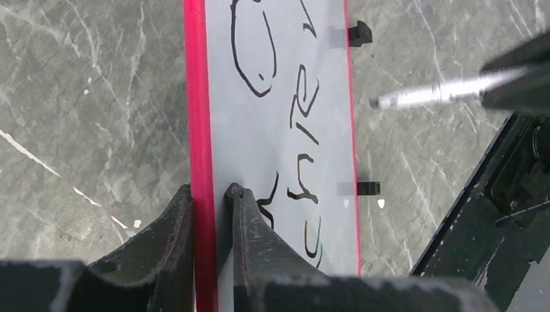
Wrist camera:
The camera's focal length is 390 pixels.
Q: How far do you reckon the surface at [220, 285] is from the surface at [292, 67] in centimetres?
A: 12.8
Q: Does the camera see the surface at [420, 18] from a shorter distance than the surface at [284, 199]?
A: Nope
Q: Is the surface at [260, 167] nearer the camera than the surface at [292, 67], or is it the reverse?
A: surface at [260, 167]
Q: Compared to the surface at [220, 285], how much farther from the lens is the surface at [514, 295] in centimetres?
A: 34.5
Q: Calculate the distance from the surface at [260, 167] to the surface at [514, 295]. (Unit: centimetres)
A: 43.4
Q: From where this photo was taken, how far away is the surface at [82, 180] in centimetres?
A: 31.6
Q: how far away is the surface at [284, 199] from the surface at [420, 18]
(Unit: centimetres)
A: 34.2
